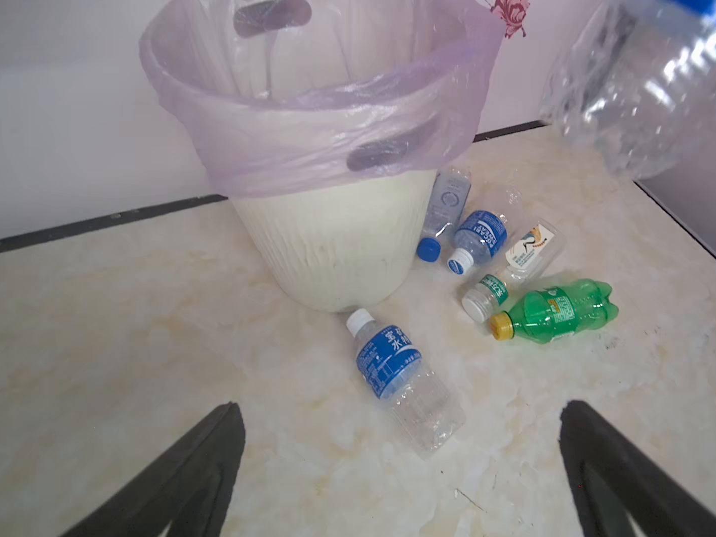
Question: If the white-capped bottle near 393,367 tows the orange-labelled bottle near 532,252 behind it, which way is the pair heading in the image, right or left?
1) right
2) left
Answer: 2)

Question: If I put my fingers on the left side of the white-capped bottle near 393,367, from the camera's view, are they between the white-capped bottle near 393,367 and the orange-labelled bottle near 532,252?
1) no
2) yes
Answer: 1)

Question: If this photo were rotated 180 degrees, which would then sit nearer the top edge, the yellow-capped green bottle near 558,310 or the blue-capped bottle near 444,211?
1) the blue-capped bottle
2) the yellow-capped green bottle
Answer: 2)

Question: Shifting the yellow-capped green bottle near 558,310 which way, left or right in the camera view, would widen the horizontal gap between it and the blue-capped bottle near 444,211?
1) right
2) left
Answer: 1)

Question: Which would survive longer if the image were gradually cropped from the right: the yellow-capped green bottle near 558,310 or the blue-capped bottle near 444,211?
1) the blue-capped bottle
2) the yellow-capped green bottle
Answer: 1)

